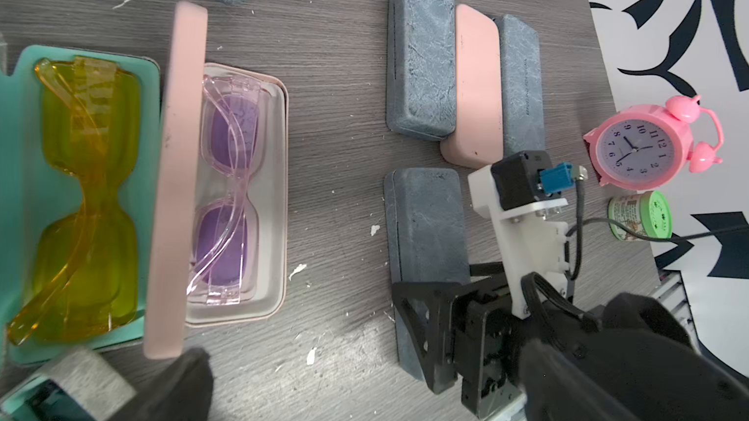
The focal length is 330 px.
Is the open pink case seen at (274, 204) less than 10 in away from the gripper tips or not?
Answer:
yes
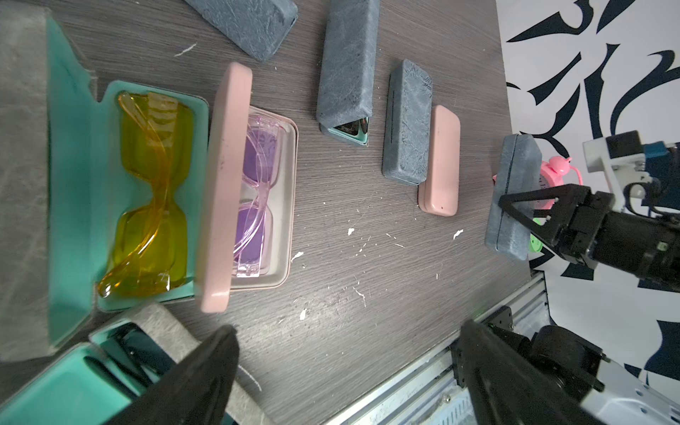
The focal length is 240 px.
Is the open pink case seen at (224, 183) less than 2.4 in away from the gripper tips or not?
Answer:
no
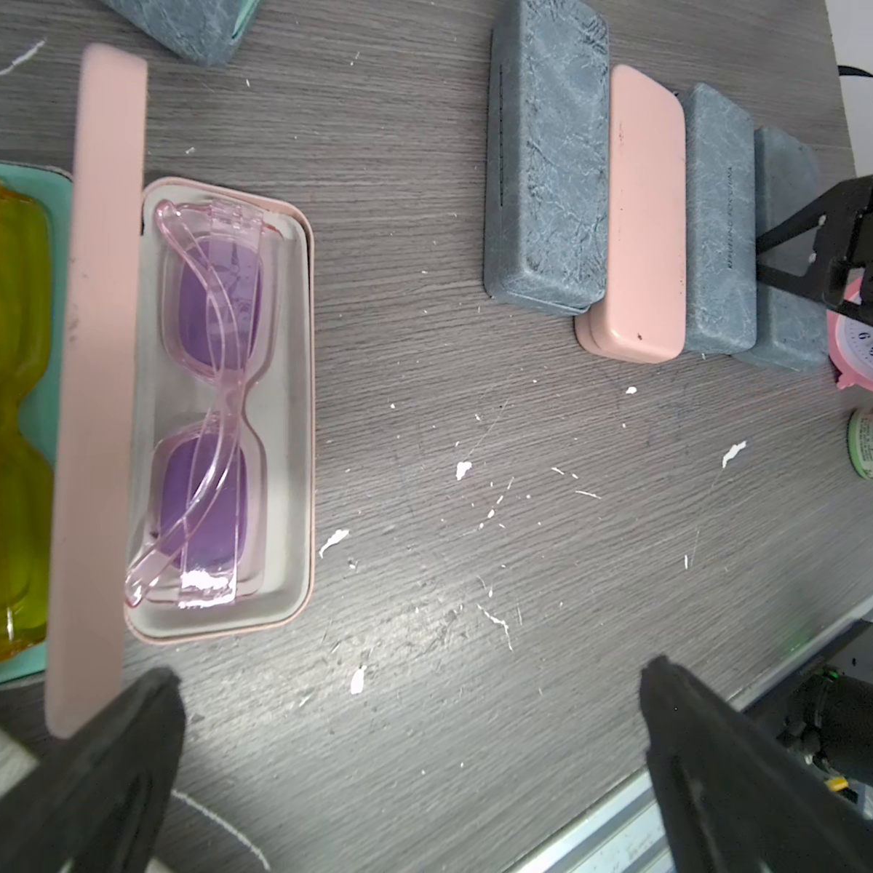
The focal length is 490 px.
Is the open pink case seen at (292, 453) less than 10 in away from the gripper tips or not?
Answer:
yes
